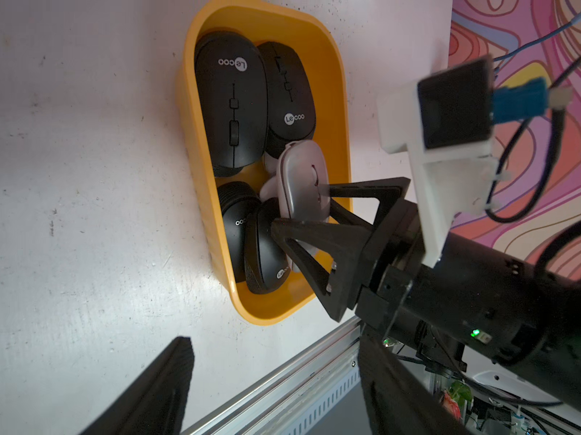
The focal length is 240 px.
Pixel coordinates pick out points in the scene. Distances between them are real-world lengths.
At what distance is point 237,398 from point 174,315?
0.137 metres

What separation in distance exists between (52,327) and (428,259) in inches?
9.97

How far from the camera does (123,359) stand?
0.199m

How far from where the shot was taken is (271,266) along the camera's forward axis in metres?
0.224

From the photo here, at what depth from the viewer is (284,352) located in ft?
1.089

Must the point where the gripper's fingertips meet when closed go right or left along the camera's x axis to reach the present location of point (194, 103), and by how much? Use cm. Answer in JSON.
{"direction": "left", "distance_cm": 5.5}

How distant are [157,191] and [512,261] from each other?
0.253 meters

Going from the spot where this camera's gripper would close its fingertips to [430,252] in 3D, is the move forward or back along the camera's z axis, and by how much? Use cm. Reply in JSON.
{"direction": "forward", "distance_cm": 3.9}

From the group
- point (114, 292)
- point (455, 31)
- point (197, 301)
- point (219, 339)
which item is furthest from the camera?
point (455, 31)

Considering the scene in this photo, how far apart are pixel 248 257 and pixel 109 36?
19.1cm

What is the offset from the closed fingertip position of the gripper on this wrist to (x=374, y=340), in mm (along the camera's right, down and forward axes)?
(37, -8, -6)

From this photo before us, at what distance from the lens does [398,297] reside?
5.66 inches

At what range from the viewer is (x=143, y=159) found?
19.0 cm

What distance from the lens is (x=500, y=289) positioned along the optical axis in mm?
145

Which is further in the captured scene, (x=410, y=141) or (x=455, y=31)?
(x=455, y=31)

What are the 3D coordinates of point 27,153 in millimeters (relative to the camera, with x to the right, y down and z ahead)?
(-170, -39, 144)

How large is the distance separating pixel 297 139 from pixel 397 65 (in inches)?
12.94

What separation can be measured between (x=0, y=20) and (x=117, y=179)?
0.103 metres

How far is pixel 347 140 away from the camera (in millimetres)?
269

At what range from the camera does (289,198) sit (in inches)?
7.67

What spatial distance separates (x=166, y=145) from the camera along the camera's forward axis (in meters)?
0.199

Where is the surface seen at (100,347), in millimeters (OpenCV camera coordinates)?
(-153, 98, 186)

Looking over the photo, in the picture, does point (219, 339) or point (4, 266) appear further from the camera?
point (219, 339)

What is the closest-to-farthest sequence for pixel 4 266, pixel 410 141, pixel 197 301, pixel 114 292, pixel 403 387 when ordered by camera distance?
pixel 403 387, pixel 410 141, pixel 4 266, pixel 114 292, pixel 197 301

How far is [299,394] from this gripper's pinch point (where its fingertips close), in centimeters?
32.9

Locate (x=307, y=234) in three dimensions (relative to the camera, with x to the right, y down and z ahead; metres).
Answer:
(0.011, 0.011, 0.177)
